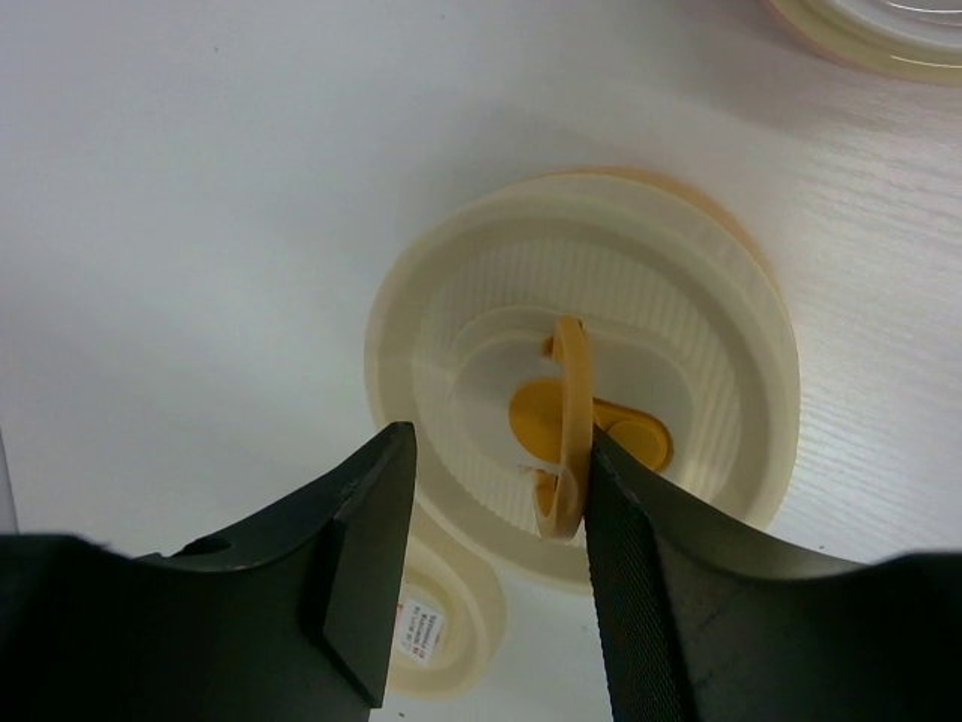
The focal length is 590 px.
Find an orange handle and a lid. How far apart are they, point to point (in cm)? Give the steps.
Orange handle: pixel (559, 495), depth ≈ 13.6 cm
Lid: pixel (626, 251), depth ≈ 13.0 cm
Difference across the image ≈ 5.7 cm
Depth difference = 13.6 - 13.0 = 0.6 cm
Straight-line distance = √(difference across the image² + depth difference²) = √(5.7² + 0.6²) = 5.7 cm
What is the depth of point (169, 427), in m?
0.325
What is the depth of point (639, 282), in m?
0.131
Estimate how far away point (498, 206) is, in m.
0.136
